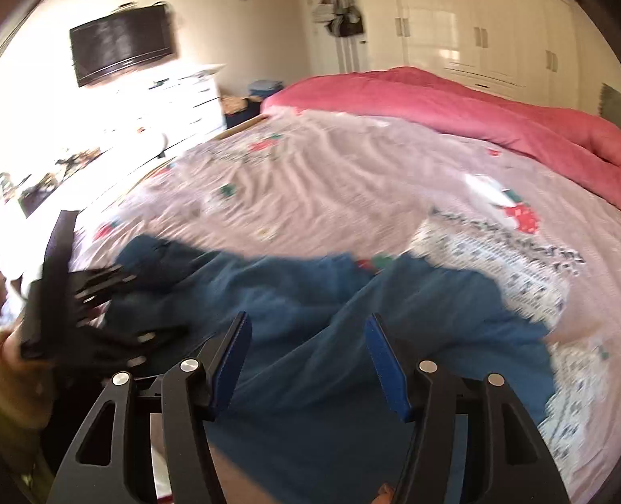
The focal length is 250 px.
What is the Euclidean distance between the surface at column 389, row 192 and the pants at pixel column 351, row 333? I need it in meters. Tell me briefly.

Estimated: 0.259 metres.

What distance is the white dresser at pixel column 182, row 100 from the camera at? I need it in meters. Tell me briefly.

I'd estimate 1.197 metres.

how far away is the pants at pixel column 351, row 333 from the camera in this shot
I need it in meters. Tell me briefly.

That's 0.164 metres.

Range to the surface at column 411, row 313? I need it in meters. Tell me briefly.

Its depth is about 0.173 metres.

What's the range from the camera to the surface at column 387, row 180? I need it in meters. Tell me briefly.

Maybe 0.382 metres.

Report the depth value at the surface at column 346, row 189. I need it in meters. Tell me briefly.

0.374 metres, roughly.

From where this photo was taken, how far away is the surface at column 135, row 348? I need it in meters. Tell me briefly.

Maybe 0.147 metres.

